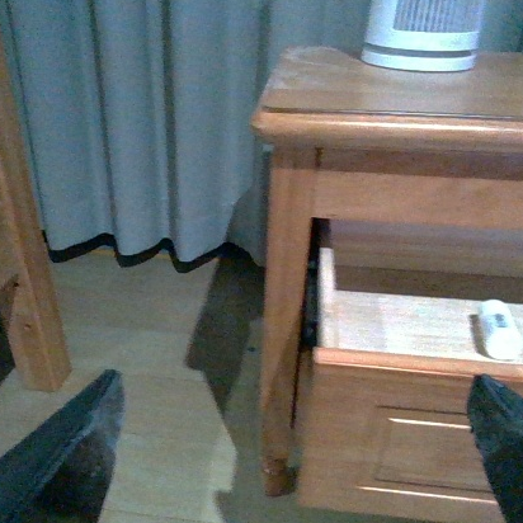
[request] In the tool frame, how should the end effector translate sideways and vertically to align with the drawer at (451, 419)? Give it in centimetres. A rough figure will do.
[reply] 13 centimetres to the right; 17 centimetres down
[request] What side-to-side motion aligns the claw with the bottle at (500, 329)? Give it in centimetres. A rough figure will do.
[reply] 23 centimetres to the right
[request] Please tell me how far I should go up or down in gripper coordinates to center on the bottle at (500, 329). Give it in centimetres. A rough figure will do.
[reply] 20 centimetres down
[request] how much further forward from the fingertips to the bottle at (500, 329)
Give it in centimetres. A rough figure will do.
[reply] 30 centimetres
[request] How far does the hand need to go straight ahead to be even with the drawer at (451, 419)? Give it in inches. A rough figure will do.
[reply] 7 inches
